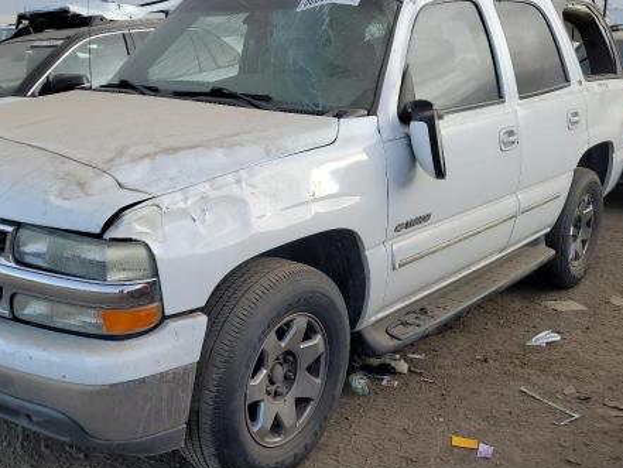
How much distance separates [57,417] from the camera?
2357mm

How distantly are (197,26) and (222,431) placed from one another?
235 centimetres

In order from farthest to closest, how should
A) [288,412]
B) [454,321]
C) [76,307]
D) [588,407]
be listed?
[454,321]
[588,407]
[288,412]
[76,307]

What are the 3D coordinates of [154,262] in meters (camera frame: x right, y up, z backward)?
(-0.49, -0.09, -2.33)

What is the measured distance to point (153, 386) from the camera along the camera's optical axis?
2.37m

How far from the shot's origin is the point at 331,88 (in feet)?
11.0

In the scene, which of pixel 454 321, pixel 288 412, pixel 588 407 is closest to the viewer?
pixel 288 412

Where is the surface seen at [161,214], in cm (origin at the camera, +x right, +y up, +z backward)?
(-47, 6, -237)

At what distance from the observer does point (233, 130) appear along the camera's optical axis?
2930 mm

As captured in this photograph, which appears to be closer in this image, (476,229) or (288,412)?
(288,412)

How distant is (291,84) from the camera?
3427 millimetres

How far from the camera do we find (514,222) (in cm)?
431

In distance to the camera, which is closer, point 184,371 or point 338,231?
point 184,371

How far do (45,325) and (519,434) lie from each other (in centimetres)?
215

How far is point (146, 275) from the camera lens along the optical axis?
2.33 metres

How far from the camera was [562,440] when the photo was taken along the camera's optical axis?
3.44m

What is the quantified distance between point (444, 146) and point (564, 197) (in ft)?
5.60

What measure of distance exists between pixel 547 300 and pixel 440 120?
84.7 inches

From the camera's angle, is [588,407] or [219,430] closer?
[219,430]

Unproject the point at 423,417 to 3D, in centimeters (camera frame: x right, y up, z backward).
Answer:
(51, -84, -356)

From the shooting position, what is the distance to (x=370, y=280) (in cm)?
326

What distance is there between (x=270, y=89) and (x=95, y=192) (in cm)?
130

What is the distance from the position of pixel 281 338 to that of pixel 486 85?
1.91 meters
